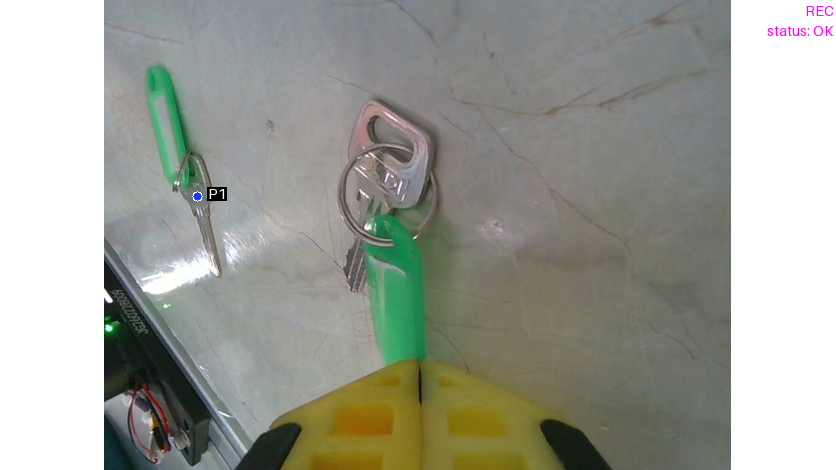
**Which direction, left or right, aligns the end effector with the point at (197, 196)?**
left

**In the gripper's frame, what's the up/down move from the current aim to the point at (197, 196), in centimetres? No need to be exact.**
up 2 cm

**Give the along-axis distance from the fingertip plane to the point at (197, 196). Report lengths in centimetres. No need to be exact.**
around 8 cm

